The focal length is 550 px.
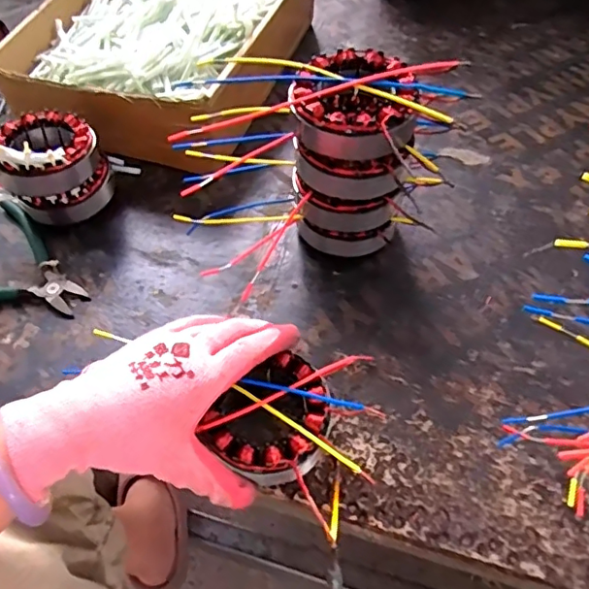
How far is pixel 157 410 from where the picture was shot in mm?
307

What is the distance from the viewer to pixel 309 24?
0.660 meters

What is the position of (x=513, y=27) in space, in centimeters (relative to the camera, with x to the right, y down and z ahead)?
(26.8, -32.8, 67.2)

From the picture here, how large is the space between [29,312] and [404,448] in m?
0.311

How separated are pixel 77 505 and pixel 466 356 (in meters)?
0.369

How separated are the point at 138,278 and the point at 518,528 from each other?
0.330 meters

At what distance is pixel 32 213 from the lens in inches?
18.99

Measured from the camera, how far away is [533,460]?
0.374 metres

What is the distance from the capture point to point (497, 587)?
0.813 meters

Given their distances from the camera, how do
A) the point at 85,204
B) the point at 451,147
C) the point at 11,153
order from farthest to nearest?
the point at 451,147
the point at 85,204
the point at 11,153

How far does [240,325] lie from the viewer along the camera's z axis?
1.185 feet

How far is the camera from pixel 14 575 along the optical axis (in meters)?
0.370

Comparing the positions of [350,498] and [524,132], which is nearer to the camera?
[350,498]

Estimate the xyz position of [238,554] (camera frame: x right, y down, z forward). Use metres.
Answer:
(-0.076, 0.343, 0.739)

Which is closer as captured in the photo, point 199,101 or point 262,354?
point 262,354

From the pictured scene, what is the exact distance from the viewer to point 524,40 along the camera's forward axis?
2.156ft

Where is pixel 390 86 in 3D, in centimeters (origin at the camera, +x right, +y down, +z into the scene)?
(6.3, -13.8, 36.0)

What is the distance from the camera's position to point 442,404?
1.304ft

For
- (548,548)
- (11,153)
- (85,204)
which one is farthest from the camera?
(85,204)

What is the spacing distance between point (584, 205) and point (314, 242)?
0.249m

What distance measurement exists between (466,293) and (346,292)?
0.311 ft

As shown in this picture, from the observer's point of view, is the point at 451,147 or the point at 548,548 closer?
the point at 548,548

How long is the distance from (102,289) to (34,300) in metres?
0.055
